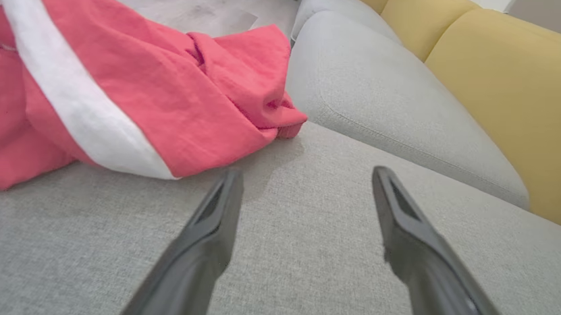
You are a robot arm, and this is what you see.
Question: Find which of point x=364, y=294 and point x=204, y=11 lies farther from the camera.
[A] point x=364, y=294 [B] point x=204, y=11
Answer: B

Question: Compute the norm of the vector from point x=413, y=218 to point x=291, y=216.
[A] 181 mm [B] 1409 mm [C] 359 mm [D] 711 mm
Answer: A

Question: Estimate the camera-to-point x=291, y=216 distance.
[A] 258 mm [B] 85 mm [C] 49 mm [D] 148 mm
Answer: A

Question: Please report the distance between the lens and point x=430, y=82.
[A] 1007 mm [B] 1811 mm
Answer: A

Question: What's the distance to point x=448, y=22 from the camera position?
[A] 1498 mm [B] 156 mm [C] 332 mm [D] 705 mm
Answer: A

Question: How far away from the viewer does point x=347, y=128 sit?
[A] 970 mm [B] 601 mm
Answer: B

